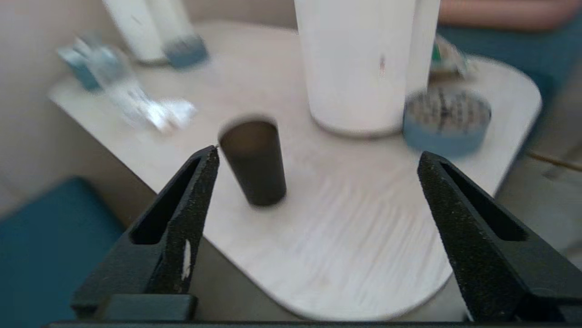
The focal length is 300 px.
**Question:** The spot at (466,283) is how far from the camera in mm?
**Answer:** 93 mm

**Question:** How far away does the spot at (302,91) sit from the point where this was shot in mm?
**Answer:** 683 mm

**Question:** Does the spot at (556,265) sit beyond the 130 mm mark from the camera?
**Answer:** no

**Question:** How much distance separates the camera from the spot at (153,290) in mm?
**Answer:** 70 mm

